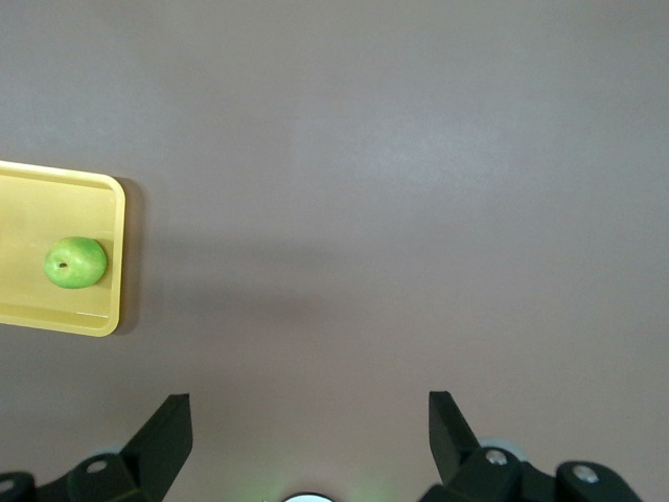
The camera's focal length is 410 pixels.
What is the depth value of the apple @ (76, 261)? The apple @ (76, 261) sits about 599 mm away.
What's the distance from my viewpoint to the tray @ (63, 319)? Looks like 669 mm.
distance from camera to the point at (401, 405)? Maybe 681 mm.
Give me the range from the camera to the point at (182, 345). I'd estimate 684 mm.
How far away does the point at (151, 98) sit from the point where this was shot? Somewhere near 625 mm.
